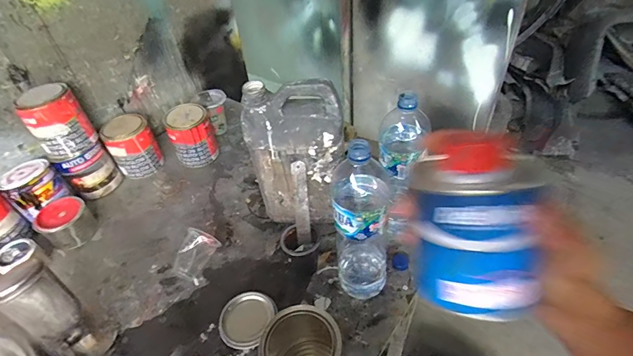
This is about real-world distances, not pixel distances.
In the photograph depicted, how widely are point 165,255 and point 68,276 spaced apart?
19.2 centimetres

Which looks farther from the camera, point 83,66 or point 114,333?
point 83,66

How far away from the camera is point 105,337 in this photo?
64.2 cm

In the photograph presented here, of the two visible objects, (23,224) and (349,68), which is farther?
(349,68)

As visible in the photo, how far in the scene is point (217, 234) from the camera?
31.15 inches

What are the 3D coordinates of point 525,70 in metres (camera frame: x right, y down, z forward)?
(1.454, -0.744, 2.473)

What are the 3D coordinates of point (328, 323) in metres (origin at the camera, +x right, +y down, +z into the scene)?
(0.017, 0.204, 0.500)

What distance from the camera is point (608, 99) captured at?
2.16 meters

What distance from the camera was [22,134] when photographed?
2.682 ft

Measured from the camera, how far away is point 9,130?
79.6 cm

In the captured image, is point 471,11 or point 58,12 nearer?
point 58,12

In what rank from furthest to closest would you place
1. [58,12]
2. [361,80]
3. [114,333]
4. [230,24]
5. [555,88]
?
1. [555,88]
2. [361,80]
3. [230,24]
4. [58,12]
5. [114,333]

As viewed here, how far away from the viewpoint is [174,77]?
1.09m

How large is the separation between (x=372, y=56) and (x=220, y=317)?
1454mm

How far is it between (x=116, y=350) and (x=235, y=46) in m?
0.97

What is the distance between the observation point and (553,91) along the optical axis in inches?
89.36

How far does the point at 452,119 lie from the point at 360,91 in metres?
0.51

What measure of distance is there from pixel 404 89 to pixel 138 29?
47.60 inches

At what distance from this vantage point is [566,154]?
2.13 meters

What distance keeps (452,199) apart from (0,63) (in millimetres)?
945

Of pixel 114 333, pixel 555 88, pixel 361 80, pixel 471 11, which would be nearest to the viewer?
pixel 114 333

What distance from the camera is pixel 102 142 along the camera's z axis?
0.87m

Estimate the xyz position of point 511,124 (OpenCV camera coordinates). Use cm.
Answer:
(132.7, -36.2, 242.7)
